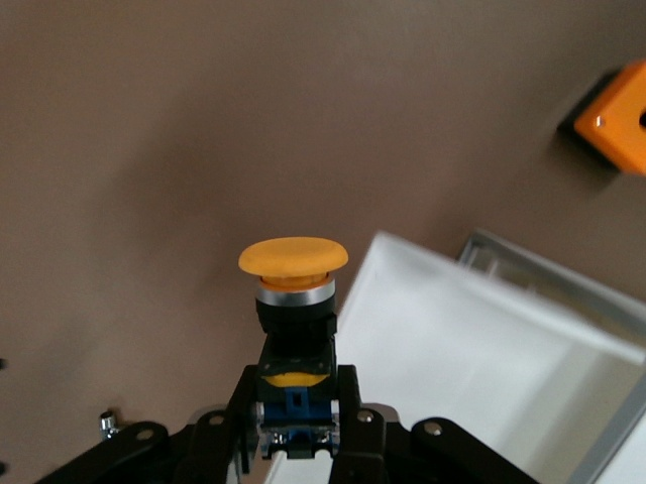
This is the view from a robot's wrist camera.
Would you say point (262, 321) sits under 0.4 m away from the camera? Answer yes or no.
yes
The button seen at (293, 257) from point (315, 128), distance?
I get 313 mm.
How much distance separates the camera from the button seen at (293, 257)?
I'd say 147 mm.
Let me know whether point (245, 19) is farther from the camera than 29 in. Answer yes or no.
no
